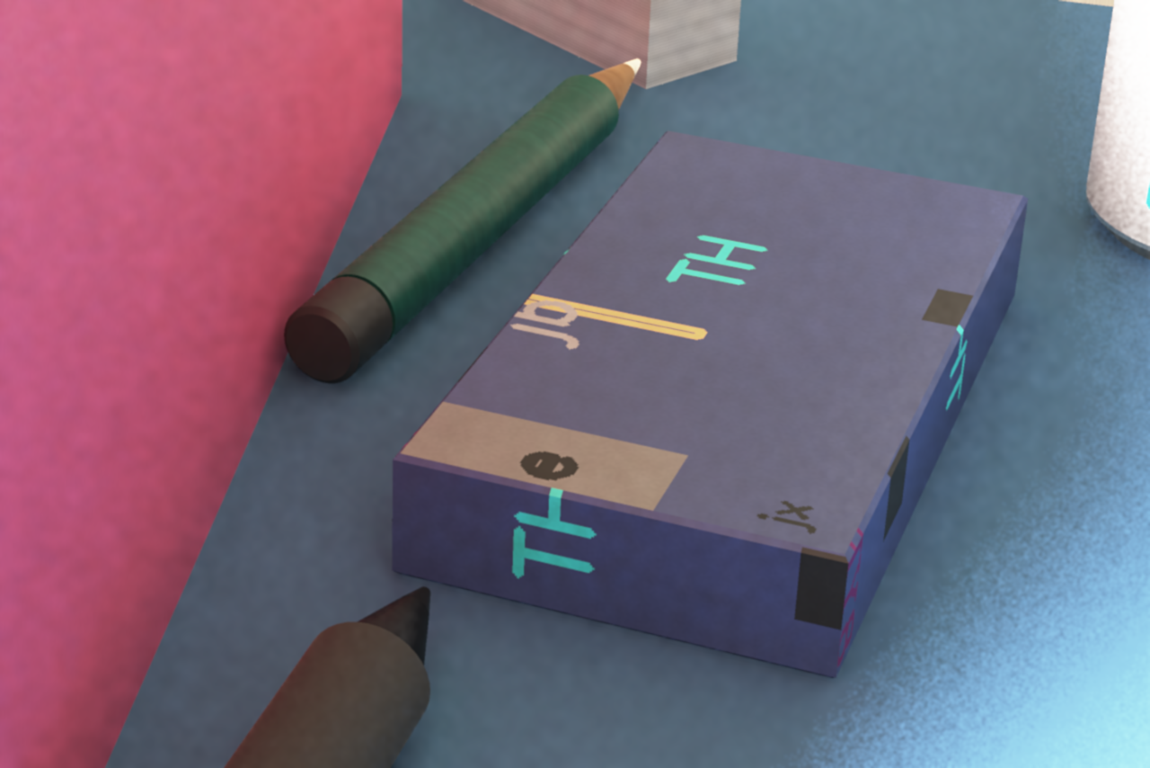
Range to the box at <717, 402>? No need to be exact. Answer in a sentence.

I'd say 377 millimetres.

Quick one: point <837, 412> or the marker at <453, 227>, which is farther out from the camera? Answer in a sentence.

The marker at <453, 227> is more distant.

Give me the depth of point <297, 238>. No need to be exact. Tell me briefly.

Approximately 427 millimetres.

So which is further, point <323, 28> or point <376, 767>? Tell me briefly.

point <323, 28>

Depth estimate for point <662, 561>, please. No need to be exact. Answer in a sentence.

That's 353 millimetres.

